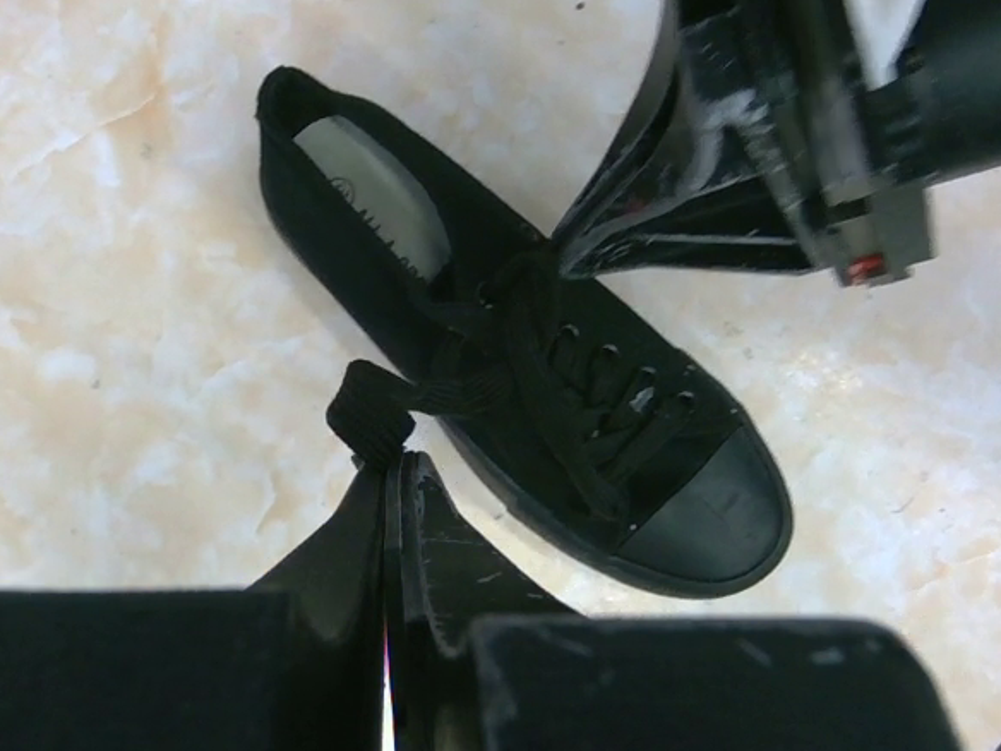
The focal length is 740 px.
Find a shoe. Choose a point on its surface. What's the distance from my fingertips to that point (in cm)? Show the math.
Where the fingertips would meet: at (399, 470), depth ≈ 14.9 cm
Shoe: at (607, 438), depth ≈ 26.6 cm
Ahead = object depth − fingertip depth = 26.6 − 14.9 = 11.7 cm
Right of the fingertips ≈ 7.5 cm
Down from the fingertips ≈ 0.4 cm
Straight-line distance = √(ahead² + right² + down²) = √(11.7² + 7.5² + 0.4²) = 13.9 cm
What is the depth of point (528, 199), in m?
0.31
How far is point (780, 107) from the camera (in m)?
0.14
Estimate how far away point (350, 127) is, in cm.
25.3
